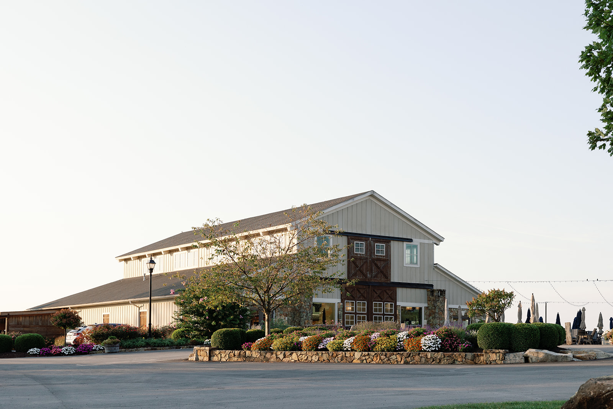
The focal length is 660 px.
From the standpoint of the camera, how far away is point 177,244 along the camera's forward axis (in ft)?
152

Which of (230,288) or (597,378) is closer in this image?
(597,378)

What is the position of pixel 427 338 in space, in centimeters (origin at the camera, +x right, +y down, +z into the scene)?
(394, 437, 2155)

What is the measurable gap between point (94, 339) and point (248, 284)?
11.5m

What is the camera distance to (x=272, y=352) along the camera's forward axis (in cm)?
2411

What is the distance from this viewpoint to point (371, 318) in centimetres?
3809

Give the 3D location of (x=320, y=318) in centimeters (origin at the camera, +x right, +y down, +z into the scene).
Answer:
(77, 631, 3653)

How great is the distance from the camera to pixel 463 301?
4141 centimetres

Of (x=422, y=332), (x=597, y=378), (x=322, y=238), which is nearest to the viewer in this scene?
(x=597, y=378)

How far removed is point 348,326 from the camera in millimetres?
34938

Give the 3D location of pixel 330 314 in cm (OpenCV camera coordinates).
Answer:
(131, 611, 3672)

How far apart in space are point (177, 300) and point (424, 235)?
16.3 metres

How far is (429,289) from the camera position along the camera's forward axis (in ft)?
134

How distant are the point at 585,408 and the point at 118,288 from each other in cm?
4262

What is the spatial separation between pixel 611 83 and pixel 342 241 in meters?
27.4

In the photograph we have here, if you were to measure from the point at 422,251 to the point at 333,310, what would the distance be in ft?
26.1

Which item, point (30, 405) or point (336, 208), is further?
point (336, 208)

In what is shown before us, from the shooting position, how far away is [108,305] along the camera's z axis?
1715 inches

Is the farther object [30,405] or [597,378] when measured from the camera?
[30,405]

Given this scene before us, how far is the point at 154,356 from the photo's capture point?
89.1 ft

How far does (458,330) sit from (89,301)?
30.1 meters

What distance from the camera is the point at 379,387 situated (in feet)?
44.8

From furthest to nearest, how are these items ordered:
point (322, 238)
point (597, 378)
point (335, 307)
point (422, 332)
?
point (335, 307) → point (322, 238) → point (422, 332) → point (597, 378)
